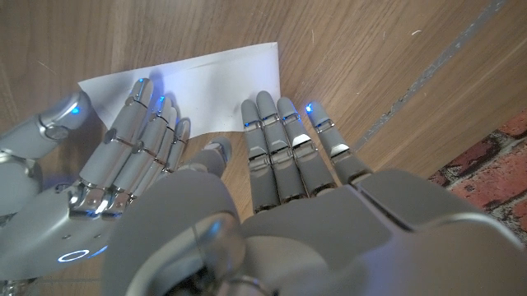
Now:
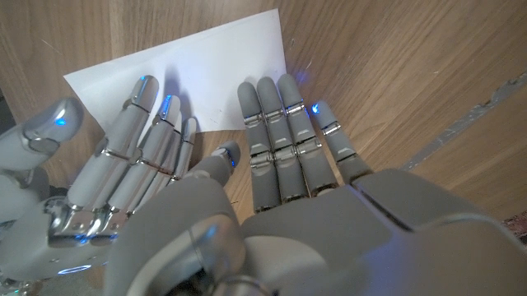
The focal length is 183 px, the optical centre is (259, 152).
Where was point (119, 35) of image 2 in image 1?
[120, 61]
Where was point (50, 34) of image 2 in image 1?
[49, 57]
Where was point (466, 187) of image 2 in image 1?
[383, 169]
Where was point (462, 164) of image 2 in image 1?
[379, 152]
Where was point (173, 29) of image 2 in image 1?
[169, 58]
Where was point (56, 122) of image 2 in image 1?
moved
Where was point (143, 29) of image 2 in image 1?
[143, 57]
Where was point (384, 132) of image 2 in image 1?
hidden
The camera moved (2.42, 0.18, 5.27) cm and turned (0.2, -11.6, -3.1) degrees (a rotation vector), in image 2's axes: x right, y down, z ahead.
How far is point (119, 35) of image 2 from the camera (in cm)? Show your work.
In image 1: (120, 61)
Lens distortion: small, but non-square pixels can throw off triangulation
Estimated depth: about 15.8 cm
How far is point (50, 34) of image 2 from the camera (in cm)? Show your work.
In image 1: (49, 57)
Lens distortion: small, but non-square pixels can throw off triangulation
Estimated depth: about 15.9 cm
